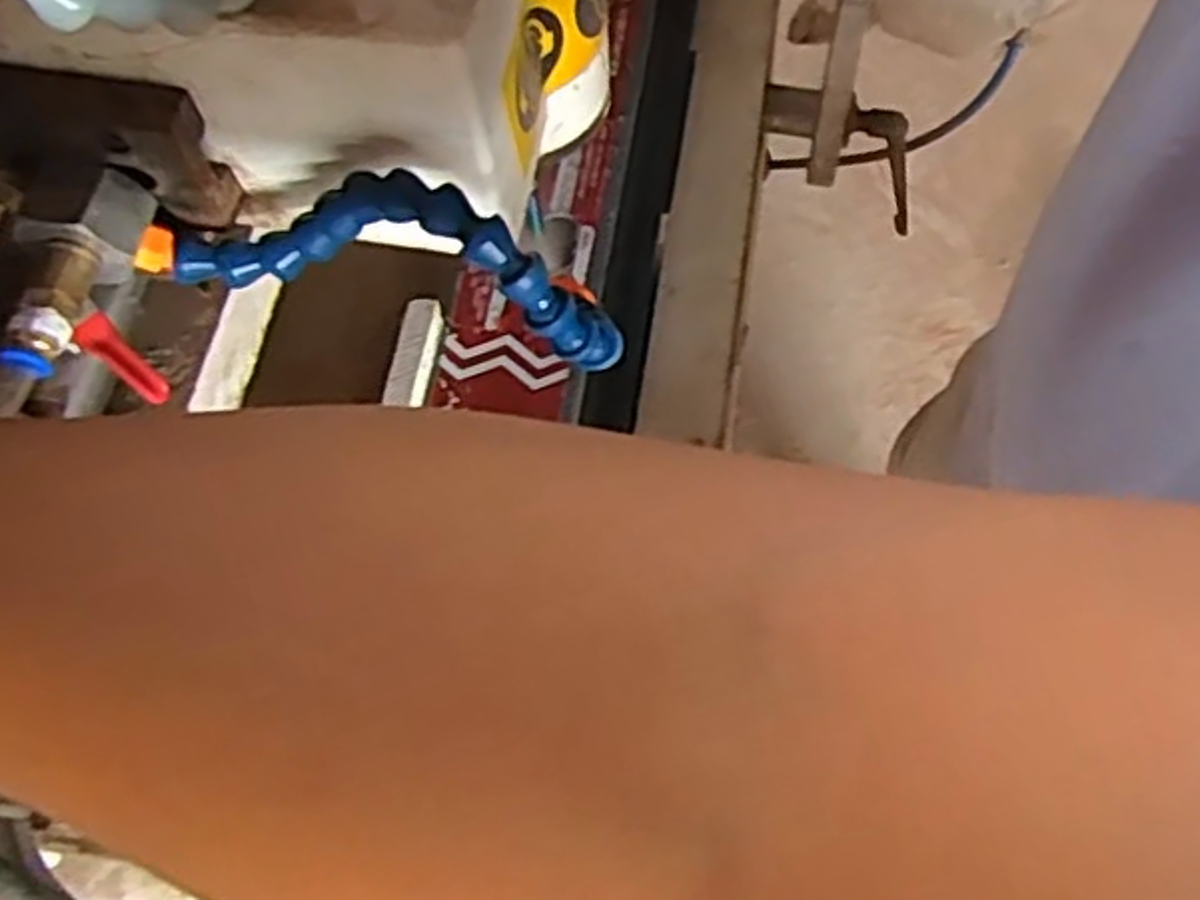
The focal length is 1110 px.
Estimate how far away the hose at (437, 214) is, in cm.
33.4
